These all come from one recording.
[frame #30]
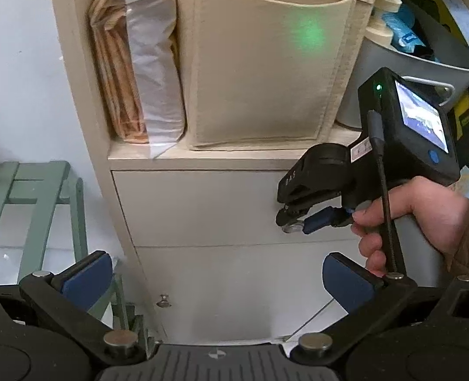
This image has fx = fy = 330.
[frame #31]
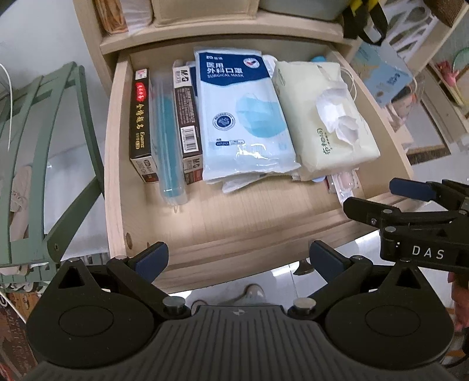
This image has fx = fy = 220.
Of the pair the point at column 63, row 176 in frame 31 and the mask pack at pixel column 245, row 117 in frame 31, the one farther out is the point at column 63, row 176 in frame 31.
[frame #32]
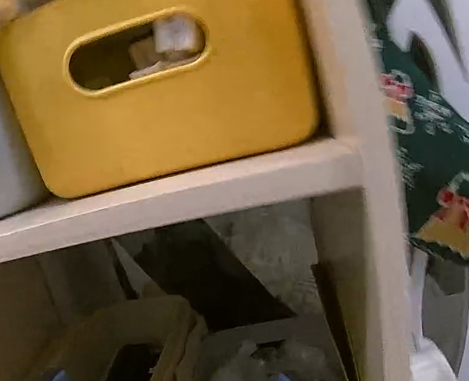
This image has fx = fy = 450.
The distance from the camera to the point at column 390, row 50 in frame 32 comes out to 44.8 centimetres.
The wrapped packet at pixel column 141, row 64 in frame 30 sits 22.2 centimetres from the camera.
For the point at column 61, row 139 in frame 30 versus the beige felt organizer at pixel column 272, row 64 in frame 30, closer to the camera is the beige felt organizer at pixel column 272, row 64 in frame 30.
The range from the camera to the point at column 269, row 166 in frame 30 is 30.5 centimetres.
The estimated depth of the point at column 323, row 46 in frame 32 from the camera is 22.8 centimetres.
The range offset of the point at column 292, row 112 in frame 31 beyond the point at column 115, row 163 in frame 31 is 5.2 centimetres.
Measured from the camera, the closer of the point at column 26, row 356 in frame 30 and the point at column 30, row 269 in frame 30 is the point at column 26, row 356 in frame 30.
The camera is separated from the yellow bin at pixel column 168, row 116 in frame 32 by 25.3 centimetres.
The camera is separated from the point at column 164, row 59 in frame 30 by 22.6 centimetres.
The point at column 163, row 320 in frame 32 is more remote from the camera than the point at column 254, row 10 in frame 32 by 32.9 centimetres.
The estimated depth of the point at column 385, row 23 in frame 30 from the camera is 25.8 centimetres.
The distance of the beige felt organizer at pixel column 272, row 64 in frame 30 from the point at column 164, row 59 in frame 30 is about 8.0 centimetres.
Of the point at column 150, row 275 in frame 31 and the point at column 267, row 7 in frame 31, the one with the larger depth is the point at column 267, row 7 in frame 31.
